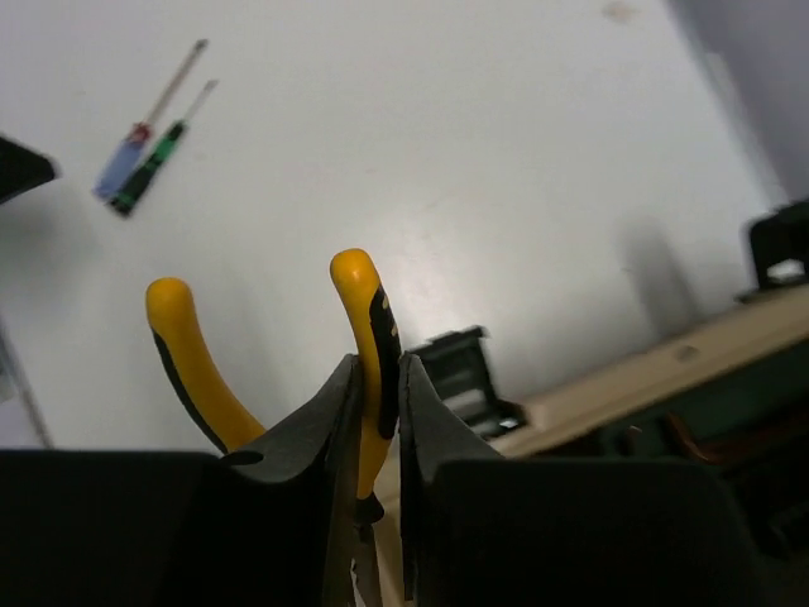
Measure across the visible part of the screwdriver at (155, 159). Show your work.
Physical span ≈ 14.8 cm
Edge pixels: (118, 210), (215, 80)
Apparent span = √((215 - 118)² + (210 - 80)²) = 162 px
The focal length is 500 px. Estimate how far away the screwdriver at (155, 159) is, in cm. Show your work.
Distance from the camera = focal length · physical span / apparent span = 500 · 14.8 / 162 = 45.7 cm
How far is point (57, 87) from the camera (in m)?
0.435
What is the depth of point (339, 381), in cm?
11.8
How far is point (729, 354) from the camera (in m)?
0.291
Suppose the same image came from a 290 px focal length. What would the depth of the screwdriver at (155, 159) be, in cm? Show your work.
Distance from the camera = focal length · physical span / apparent span = 290 · 14.8 / 162 = 26.5 cm
